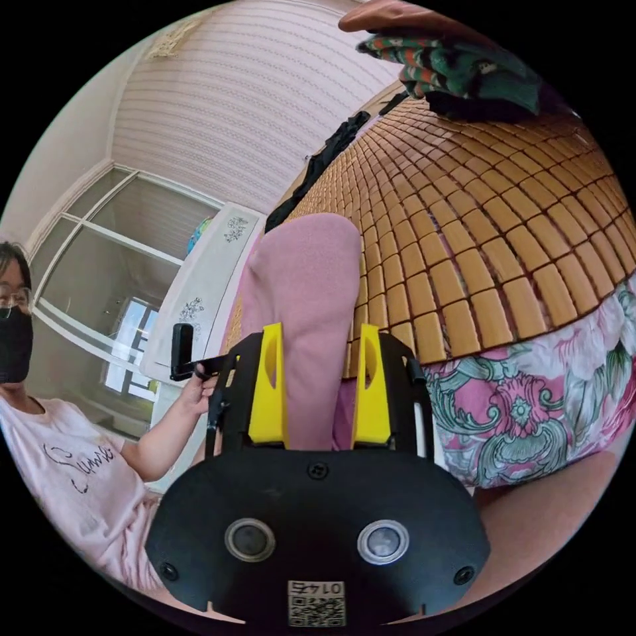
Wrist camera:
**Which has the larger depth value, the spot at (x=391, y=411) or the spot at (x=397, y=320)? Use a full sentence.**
Ranking the spot at (x=391, y=411) and the spot at (x=397, y=320) by depth, the farther comes out as the spot at (x=397, y=320).

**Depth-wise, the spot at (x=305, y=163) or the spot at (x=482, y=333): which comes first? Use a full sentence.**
Between the spot at (x=305, y=163) and the spot at (x=482, y=333), the one that comes first in depth is the spot at (x=482, y=333).

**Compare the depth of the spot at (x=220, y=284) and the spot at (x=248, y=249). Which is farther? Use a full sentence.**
Of the spot at (x=220, y=284) and the spot at (x=248, y=249), the more distant from the viewpoint is the spot at (x=248, y=249).

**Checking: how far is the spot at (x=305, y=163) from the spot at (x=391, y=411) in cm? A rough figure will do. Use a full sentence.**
The segment joining the spot at (x=305, y=163) and the spot at (x=391, y=411) has a length of 199 centimeters.

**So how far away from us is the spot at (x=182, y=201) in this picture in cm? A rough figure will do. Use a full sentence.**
In camera coordinates, the spot at (x=182, y=201) has a depth of 149 centimeters.

